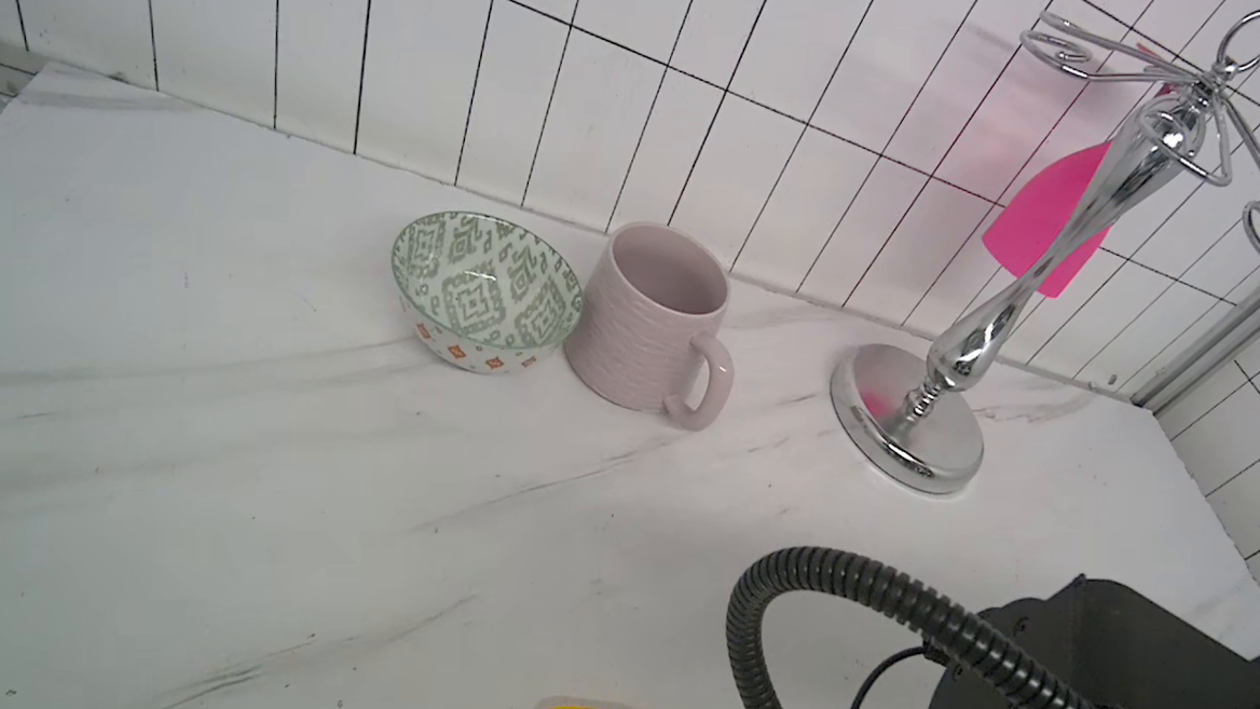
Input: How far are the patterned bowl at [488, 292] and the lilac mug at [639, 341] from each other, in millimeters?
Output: Around 106 mm, point to point.
